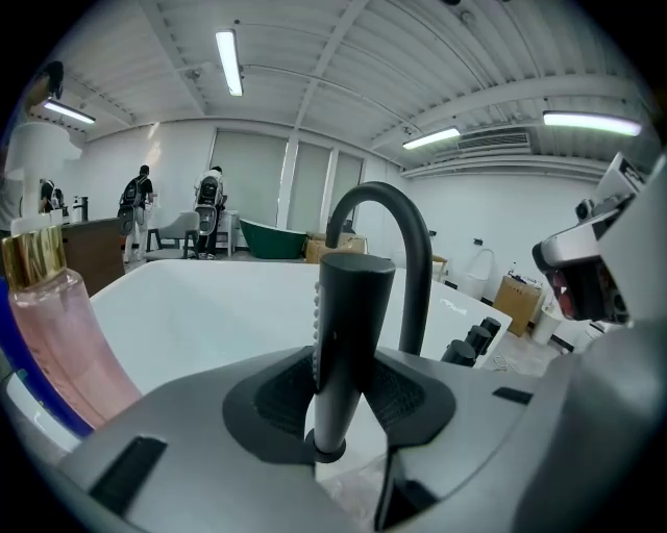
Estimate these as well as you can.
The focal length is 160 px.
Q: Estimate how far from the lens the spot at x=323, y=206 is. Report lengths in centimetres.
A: 341.5 cm
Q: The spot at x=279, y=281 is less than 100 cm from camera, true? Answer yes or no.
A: yes
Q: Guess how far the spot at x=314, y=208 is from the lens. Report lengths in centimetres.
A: 341.2 cm
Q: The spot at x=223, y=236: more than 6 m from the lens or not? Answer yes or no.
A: no
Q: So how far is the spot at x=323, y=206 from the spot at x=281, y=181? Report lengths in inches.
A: 41.3 in
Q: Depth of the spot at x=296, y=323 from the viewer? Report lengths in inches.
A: 16.5 in
